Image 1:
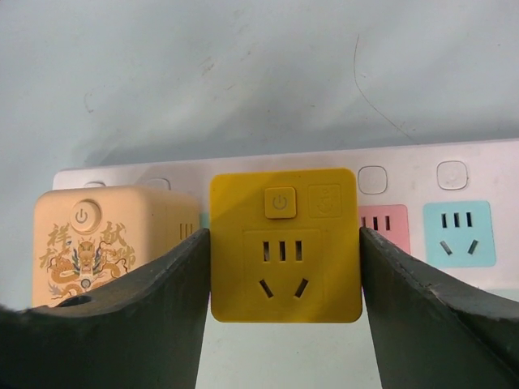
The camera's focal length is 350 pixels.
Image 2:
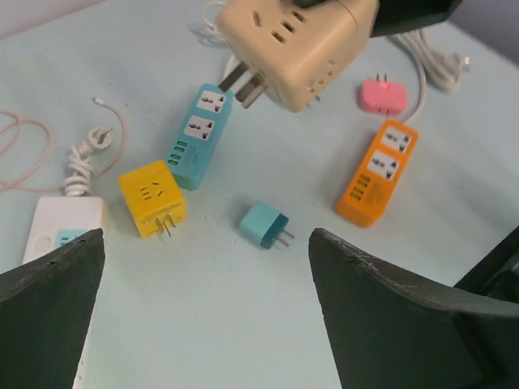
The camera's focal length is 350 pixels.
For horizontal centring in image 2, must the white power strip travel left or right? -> Right.
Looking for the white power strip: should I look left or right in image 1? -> Right.
